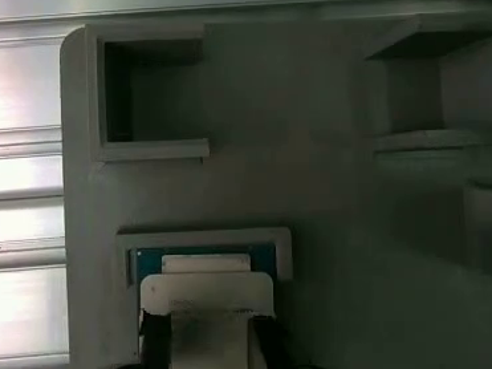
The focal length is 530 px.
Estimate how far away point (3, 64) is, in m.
0.188
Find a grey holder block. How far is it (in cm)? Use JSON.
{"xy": [456, 86], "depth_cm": 17.7}
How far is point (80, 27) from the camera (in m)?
0.191
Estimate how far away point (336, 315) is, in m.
0.183
